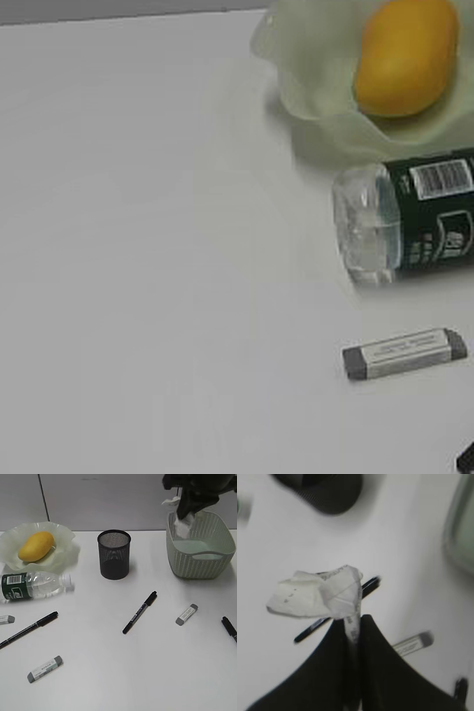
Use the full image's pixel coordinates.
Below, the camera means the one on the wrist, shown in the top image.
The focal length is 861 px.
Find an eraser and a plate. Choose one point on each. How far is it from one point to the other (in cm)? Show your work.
Eraser: pixel (402, 353), depth ≈ 44.1 cm
Plate: pixel (308, 62), depth ≈ 60.5 cm
Offset in the image plane ≈ 20.6 cm
Depth offset = 60.5 − 44.1 = 16.4 cm
Distance = √(offset in the image plane² + depth offset²) = √(20.6² + 16.4²) = 26.3 cm
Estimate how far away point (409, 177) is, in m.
0.458
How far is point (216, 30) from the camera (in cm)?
67.1
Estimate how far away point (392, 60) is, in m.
0.550
